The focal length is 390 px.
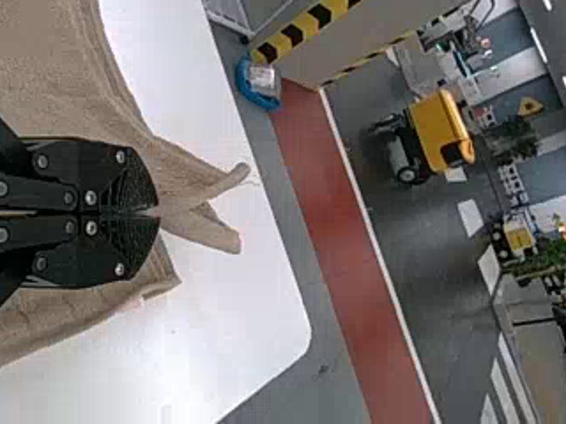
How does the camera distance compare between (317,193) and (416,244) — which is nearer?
(317,193)

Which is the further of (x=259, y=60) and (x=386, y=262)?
(x=386, y=262)

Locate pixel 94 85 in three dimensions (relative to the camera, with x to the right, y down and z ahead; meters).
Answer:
(-0.172, -0.115, 0.349)

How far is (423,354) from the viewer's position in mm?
3053

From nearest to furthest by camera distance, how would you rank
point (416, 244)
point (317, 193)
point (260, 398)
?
1. point (260, 398)
2. point (317, 193)
3. point (416, 244)

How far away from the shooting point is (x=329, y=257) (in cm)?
241.3

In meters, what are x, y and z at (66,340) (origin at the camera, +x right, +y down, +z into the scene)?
(-0.164, 0.097, 0.291)

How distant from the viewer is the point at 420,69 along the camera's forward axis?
20.100 ft

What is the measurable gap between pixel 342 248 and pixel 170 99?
2.223 metres

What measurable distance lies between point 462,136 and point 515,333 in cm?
400.1

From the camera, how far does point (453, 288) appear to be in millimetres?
4354

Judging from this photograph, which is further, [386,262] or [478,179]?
[478,179]

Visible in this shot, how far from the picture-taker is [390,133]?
14.528 feet

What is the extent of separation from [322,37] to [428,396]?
2.620 meters

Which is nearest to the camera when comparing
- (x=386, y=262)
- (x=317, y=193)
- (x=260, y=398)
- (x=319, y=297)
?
(x=260, y=398)

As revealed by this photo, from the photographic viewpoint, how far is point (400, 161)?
430.0 cm

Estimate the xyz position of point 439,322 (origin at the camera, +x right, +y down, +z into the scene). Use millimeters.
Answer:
(1483, 1048, 3615)

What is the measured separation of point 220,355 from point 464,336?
4.301 m

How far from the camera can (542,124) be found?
10.777 m

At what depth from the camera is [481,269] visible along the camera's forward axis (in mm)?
5946

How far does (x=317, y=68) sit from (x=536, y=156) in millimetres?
11434

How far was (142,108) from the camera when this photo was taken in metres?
0.423

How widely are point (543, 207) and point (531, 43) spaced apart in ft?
14.986
